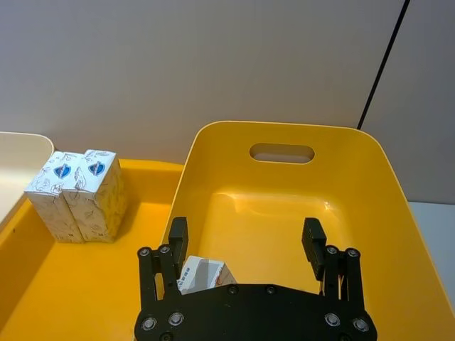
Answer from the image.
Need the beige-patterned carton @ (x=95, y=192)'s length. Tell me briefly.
10.8 cm end to end.
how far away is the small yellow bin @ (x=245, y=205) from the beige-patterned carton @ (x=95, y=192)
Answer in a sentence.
The distance is about 19.3 cm.
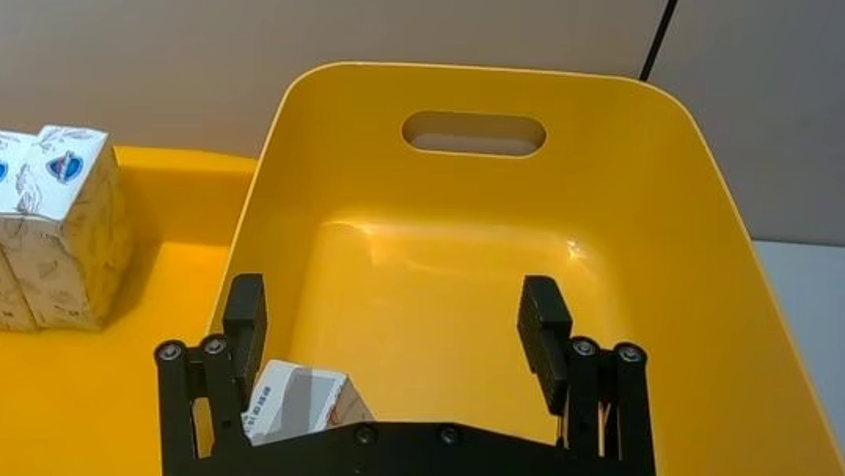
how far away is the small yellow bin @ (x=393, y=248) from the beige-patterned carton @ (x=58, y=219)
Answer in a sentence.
The distance is about 19.5 cm.
